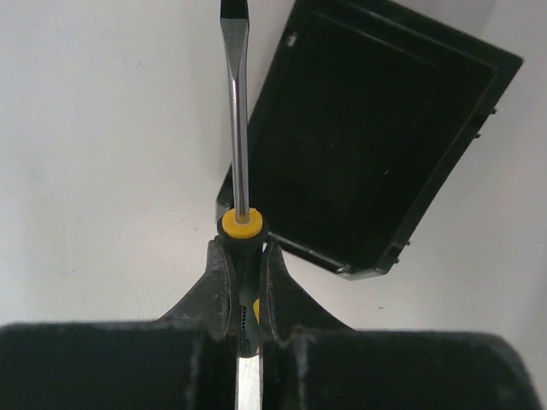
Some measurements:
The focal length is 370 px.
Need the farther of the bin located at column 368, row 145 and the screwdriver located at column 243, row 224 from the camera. bin
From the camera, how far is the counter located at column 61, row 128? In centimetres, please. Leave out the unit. 31.2
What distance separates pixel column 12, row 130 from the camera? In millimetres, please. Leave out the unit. 316
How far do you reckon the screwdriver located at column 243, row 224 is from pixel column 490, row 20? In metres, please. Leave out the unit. 0.247
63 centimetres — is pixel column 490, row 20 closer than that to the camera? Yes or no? Yes
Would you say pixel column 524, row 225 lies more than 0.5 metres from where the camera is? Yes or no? No
